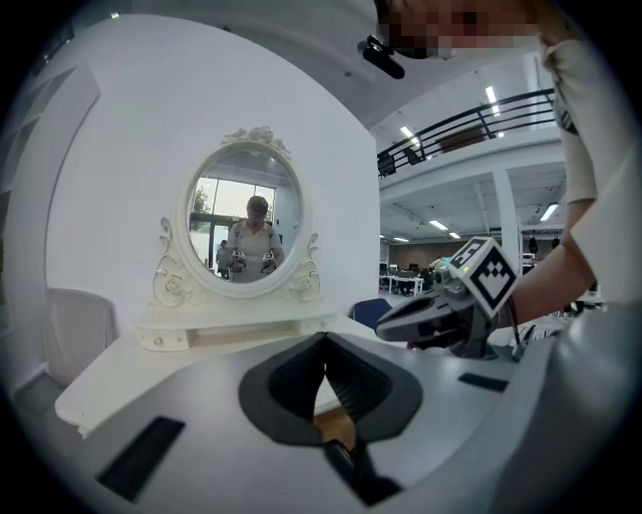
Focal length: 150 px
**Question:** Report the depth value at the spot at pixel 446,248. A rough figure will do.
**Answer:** About 493 cm from the camera.

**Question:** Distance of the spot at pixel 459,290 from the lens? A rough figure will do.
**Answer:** About 14 cm from the camera.

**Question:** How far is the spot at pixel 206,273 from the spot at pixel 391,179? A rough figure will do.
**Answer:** My estimate is 336 cm.

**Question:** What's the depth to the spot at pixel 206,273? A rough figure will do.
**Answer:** About 45 cm.

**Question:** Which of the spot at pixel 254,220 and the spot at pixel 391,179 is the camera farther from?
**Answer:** The spot at pixel 391,179 is further.

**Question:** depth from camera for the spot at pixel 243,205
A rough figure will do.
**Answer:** Estimated at 55 cm.

